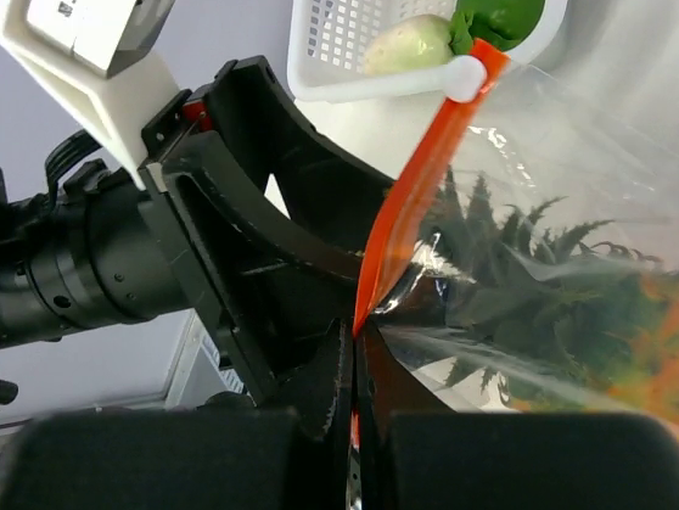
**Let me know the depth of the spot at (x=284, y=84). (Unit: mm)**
around 646 mm

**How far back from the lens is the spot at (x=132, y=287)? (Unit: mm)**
around 176 mm

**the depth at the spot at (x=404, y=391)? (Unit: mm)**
around 87 mm

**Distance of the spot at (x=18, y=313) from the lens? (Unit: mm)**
around 184 mm

